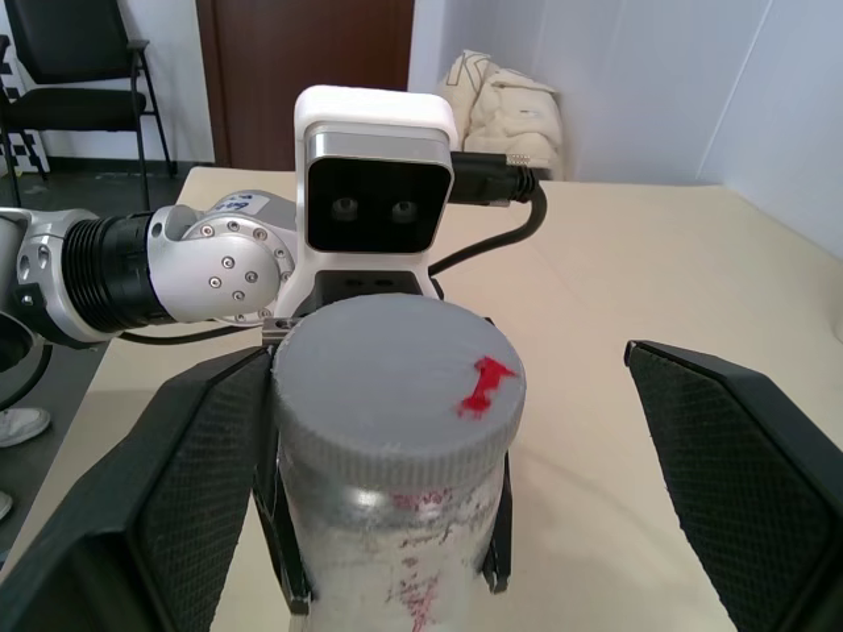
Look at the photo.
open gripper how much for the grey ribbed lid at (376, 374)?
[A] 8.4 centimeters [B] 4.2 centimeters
B

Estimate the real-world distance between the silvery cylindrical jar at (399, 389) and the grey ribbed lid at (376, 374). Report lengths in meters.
0.006 meters.

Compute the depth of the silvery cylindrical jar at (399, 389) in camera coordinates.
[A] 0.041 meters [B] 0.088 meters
B

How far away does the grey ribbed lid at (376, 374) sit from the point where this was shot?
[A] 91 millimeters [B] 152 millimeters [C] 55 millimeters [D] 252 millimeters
A

